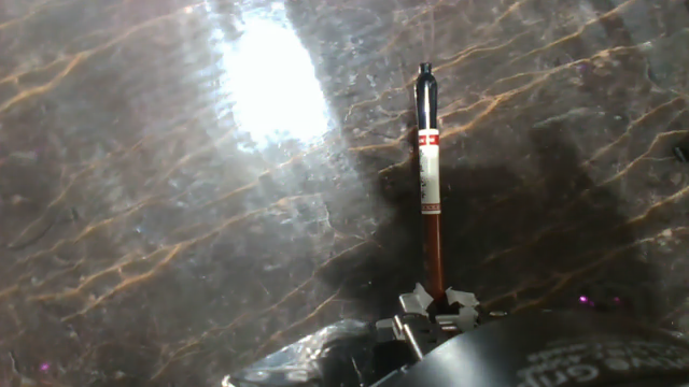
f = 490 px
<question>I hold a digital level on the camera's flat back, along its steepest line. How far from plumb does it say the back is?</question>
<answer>around 82 degrees</answer>
